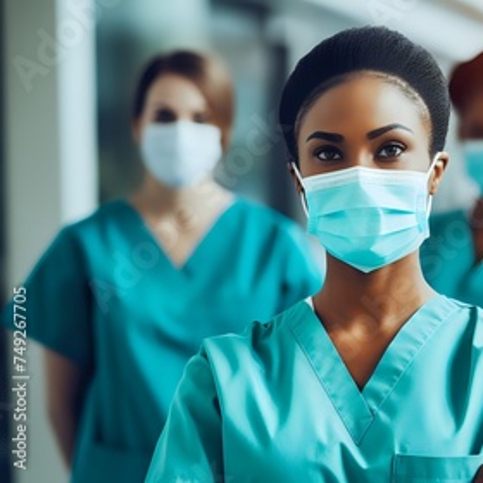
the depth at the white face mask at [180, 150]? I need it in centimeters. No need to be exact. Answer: approximately 215cm
